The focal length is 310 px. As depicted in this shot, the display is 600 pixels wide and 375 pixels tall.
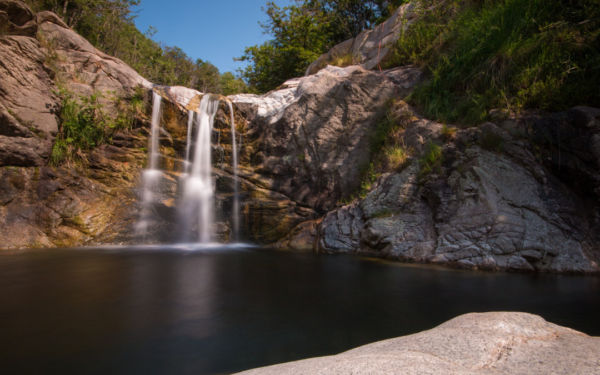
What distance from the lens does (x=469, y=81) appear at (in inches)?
282

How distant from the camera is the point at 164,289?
355cm

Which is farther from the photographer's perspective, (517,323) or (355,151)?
(355,151)

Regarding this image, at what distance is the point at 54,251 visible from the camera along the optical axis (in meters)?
5.78

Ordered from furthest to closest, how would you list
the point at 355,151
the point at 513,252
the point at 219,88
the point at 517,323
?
the point at 219,88, the point at 355,151, the point at 513,252, the point at 517,323

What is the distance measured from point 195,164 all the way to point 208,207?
4.81ft

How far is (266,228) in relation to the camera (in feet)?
25.7

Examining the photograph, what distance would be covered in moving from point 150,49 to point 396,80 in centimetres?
1358

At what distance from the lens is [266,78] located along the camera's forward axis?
1588 centimetres

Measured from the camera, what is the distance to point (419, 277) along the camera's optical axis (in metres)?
4.17

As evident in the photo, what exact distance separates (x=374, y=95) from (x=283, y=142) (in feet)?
9.42

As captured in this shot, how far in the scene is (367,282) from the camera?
3945 mm

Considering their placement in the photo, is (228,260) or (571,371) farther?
(228,260)

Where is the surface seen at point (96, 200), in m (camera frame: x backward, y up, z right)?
(-7.24, -0.31, -4.71)

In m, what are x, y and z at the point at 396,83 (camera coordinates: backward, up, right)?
(-8.75, 2.91, 2.70)

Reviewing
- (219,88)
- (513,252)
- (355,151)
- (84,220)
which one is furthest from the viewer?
(219,88)

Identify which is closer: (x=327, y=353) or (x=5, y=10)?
(x=327, y=353)

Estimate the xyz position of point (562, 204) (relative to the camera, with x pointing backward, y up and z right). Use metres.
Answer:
(-4.77, -0.25, 4.01)

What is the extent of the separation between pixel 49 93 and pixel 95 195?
8.76ft

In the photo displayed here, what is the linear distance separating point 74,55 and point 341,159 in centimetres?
828

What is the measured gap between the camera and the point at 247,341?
226cm

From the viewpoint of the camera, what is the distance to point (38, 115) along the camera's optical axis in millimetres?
7043

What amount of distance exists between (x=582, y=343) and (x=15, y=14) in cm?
1092
